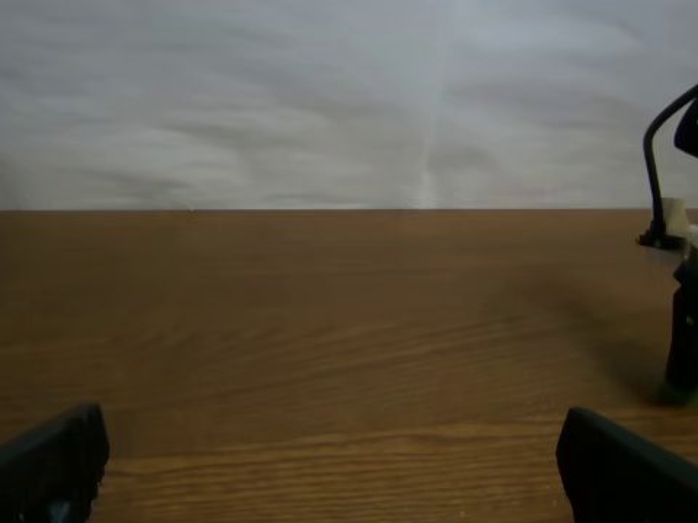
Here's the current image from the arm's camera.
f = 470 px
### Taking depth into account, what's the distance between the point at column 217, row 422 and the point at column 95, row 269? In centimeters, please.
~25.2 cm

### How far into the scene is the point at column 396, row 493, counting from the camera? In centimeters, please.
~28.3 cm

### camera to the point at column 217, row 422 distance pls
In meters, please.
~0.315 m

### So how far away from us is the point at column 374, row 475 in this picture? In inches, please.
~11.5 in

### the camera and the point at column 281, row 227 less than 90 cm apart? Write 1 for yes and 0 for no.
1

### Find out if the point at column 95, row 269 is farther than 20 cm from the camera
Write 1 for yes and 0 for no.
1

